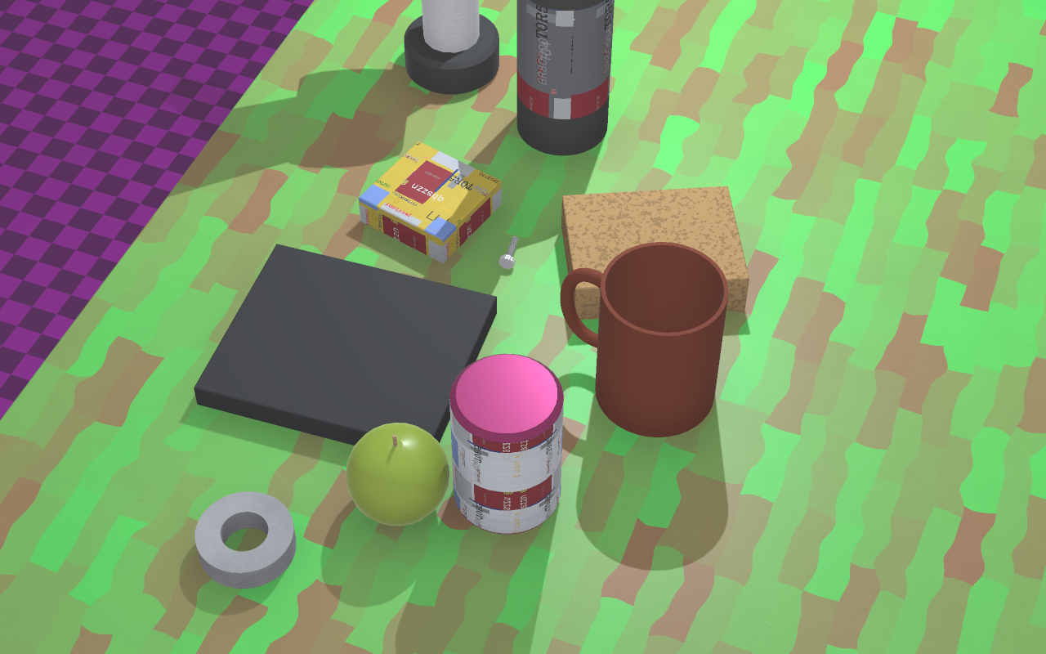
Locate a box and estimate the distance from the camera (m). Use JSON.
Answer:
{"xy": [430, 201], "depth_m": 1.361}

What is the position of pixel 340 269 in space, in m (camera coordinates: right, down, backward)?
(-0.139, -0.044, -1.323)

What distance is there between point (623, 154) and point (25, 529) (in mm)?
564

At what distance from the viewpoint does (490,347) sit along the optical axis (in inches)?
51.13

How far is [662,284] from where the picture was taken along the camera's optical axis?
124.6 centimetres

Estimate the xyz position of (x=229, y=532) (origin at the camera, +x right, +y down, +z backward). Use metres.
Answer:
(-0.199, 0.139, -1.183)

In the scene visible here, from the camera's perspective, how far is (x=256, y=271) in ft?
4.428

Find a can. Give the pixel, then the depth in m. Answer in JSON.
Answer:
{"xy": [507, 442], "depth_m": 1.107}

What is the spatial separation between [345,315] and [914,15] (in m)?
0.613

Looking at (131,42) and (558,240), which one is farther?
(131,42)

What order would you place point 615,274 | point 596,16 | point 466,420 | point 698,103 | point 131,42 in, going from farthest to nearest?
1. point 131,42
2. point 698,103
3. point 596,16
4. point 615,274
5. point 466,420

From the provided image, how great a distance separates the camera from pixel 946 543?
118.4 cm

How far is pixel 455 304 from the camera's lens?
130.0cm

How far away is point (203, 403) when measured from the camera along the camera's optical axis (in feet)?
4.125

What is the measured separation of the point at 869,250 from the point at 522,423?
0.392 metres

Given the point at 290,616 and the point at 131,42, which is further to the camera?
the point at 131,42

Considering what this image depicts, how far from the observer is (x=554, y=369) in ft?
4.216

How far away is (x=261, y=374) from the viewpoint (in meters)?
1.255

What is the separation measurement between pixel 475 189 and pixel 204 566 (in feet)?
1.253
